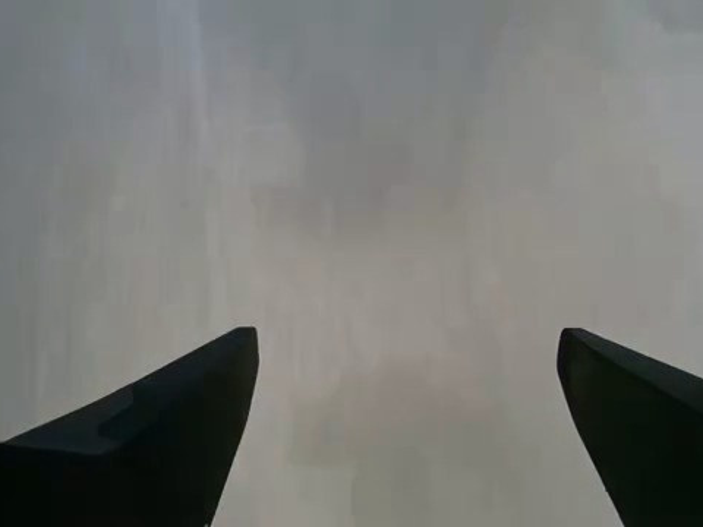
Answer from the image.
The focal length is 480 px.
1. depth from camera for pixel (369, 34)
10.8 in
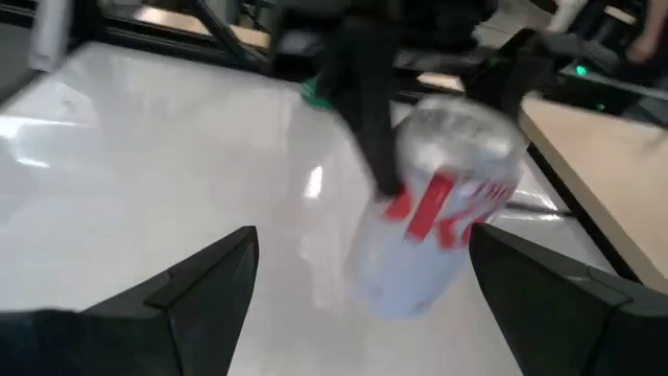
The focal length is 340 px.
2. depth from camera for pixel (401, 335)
11.2 in
